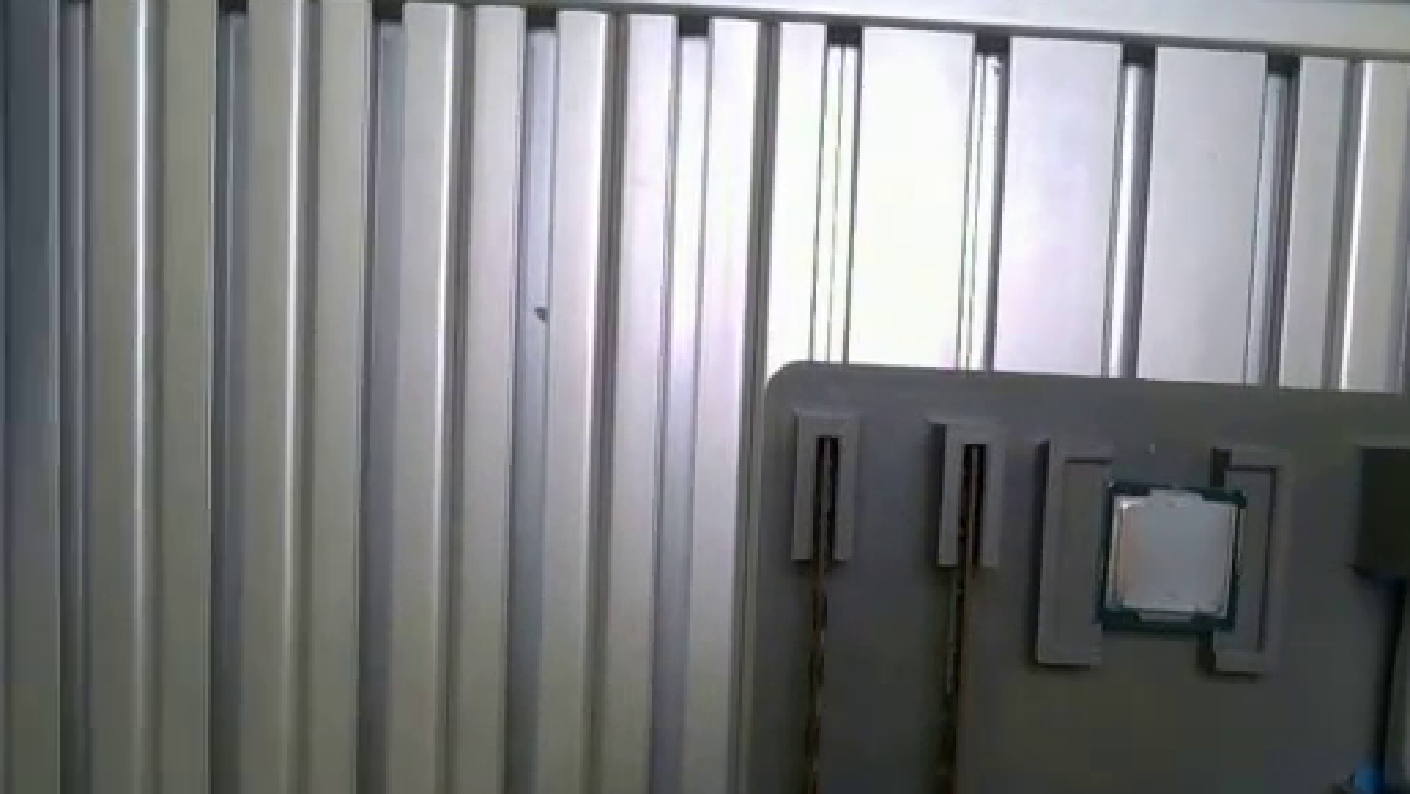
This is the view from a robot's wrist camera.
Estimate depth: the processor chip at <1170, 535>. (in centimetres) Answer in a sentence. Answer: Seen from the camera, the processor chip at <1170, 535> lies at a depth of 27.5 centimetres.
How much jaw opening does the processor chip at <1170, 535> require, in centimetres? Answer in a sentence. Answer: A grasp on the processor chip at <1170, 535> requires a jaw opening of about 3.4 centimetres.
